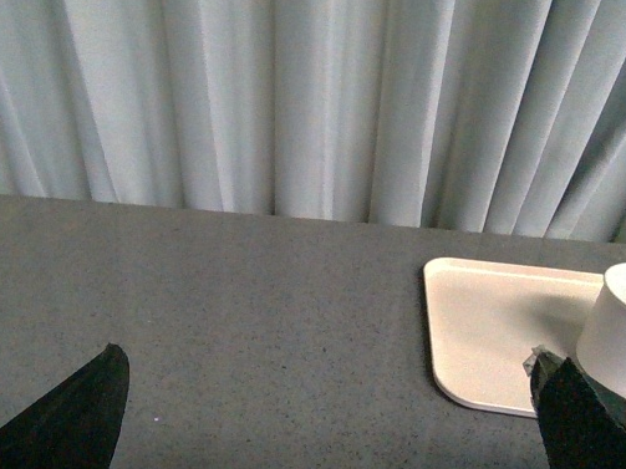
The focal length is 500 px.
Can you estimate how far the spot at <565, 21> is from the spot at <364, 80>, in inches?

approx 8.6 inches

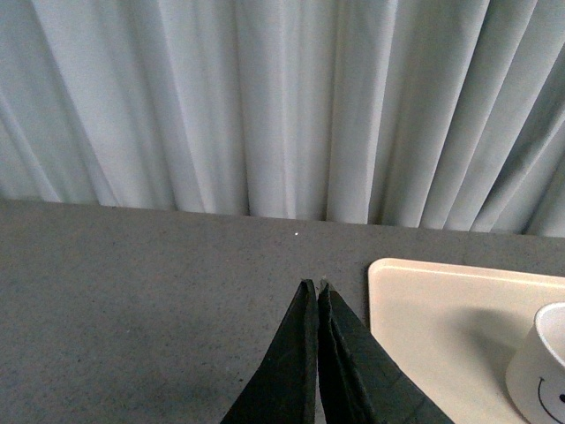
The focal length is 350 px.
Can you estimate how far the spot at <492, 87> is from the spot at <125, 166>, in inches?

approx 21.4 inches

